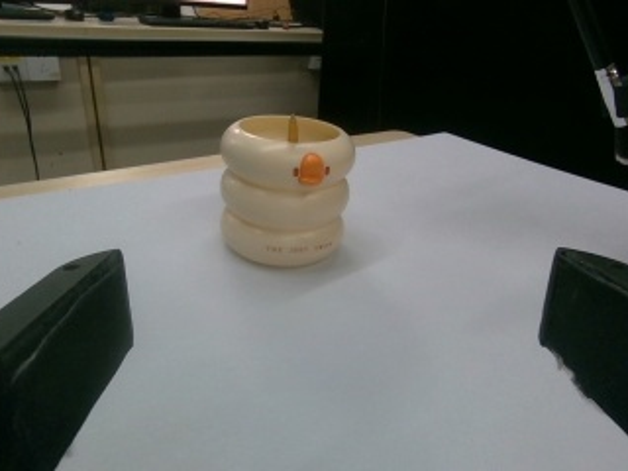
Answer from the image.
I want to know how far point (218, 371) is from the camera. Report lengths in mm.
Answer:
235 millimetres
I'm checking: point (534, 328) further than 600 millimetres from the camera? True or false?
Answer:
False
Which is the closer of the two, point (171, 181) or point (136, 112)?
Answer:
Point (171, 181)
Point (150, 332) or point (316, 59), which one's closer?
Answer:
Point (150, 332)
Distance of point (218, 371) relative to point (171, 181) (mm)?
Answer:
283 millimetres
